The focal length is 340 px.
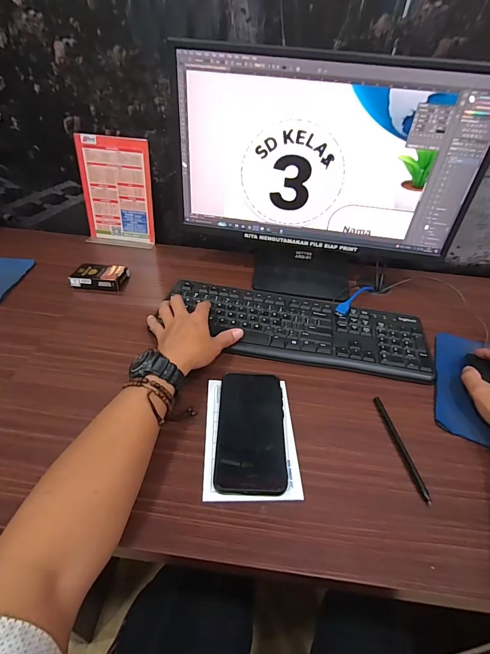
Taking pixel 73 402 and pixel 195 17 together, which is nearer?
pixel 73 402

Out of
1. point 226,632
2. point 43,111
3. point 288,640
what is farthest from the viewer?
point 288,640

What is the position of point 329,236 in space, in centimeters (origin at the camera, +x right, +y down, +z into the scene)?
(15.8, -16.8, 63.5)

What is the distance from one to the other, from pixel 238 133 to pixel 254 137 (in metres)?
0.027

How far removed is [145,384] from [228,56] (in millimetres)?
480

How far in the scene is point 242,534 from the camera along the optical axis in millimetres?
333

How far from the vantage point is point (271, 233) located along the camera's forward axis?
650 millimetres

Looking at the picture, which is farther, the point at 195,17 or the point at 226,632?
the point at 195,17

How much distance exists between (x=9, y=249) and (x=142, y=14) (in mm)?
499

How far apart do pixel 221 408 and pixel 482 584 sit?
0.308 m

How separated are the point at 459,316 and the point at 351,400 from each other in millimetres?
307

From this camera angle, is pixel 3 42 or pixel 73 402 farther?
pixel 3 42

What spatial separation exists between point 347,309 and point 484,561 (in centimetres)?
36.2

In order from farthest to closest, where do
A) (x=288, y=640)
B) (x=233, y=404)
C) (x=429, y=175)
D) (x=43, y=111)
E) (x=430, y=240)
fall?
1. (x=288, y=640)
2. (x=43, y=111)
3. (x=430, y=240)
4. (x=429, y=175)
5. (x=233, y=404)

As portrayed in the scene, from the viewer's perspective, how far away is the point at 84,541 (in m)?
0.283

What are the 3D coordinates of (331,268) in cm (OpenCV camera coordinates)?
(18.2, -12.2, 71.3)

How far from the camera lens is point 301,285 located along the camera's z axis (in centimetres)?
65.4

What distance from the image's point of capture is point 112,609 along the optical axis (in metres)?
0.872

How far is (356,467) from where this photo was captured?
39.5 centimetres

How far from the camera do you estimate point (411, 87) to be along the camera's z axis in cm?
48.4

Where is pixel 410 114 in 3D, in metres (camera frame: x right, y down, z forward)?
(0.244, -0.313, 0.503)

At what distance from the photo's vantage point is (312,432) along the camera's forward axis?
0.427 metres

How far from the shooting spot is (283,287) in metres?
0.654
